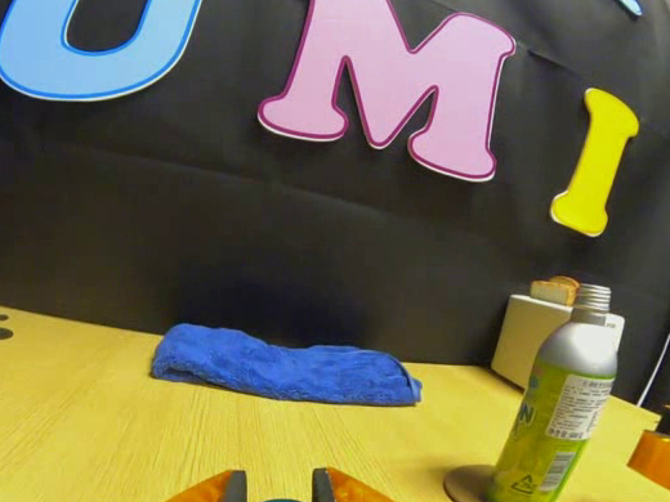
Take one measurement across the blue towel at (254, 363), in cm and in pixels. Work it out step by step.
Real size ≈ 32.3 cm
Edge pixels: (156, 349), (420, 388)
Apparent size = √((420 − 156)² + (388 − 349)²) = 267 px
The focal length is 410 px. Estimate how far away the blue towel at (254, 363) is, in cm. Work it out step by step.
Distance from the camera = focal length × real size / apparent size = 410 × 32.3 / 267 = 49.6 cm
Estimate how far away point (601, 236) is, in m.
0.593
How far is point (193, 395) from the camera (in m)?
0.418
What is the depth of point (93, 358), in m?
0.473
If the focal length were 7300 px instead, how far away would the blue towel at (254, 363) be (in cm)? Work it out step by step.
Distance from the camera = focal length × real size / apparent size = 7300 × 32.3 / 267 = 883.1 cm
